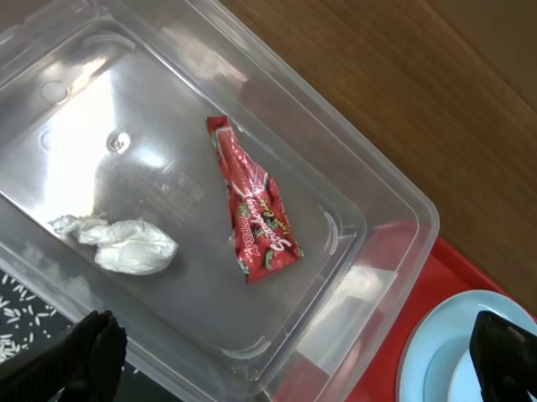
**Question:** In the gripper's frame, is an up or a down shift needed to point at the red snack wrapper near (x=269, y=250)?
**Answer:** down

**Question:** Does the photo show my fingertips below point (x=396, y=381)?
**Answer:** no

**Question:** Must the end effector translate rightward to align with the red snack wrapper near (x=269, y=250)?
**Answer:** no

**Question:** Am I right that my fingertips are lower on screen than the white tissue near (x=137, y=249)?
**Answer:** yes

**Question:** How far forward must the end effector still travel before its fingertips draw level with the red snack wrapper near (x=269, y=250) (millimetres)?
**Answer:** 178 millimetres

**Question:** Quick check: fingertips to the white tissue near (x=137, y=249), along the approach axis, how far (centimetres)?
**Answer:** 13.6 centimetres

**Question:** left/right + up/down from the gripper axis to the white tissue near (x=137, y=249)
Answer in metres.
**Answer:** 0.110 metres to the left, then 0.066 metres down

